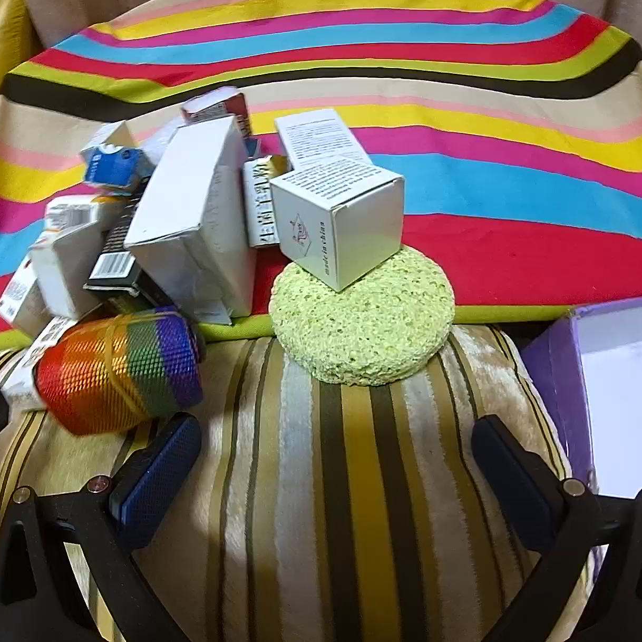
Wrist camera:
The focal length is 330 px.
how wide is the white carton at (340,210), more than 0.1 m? No.
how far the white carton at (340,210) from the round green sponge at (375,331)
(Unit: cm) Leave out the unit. 4.5
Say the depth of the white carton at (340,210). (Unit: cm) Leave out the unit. 10.4
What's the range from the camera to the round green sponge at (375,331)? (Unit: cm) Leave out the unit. 11.8
